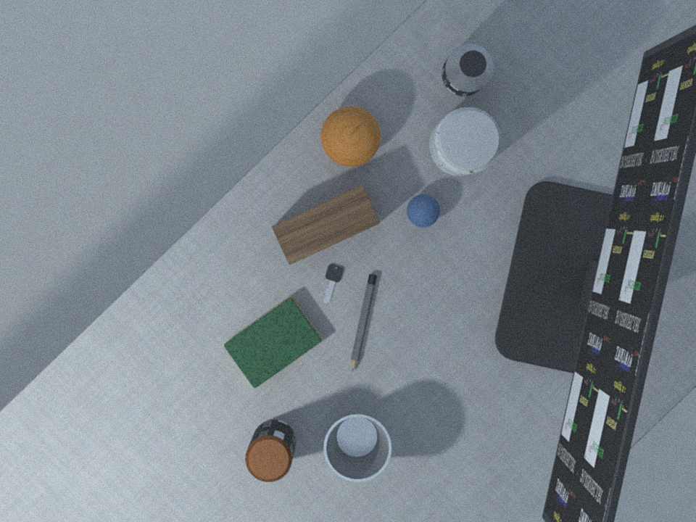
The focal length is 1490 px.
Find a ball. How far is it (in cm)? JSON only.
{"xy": [423, 210], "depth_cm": 175.0}
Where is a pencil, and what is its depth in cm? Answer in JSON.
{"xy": [363, 320], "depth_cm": 178.5}
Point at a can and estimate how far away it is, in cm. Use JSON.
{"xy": [270, 451], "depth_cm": 166.5}
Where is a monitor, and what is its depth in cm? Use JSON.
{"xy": [607, 286], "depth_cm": 157.6}
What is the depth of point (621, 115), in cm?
178.7
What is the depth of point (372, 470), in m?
1.73
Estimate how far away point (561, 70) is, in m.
1.78
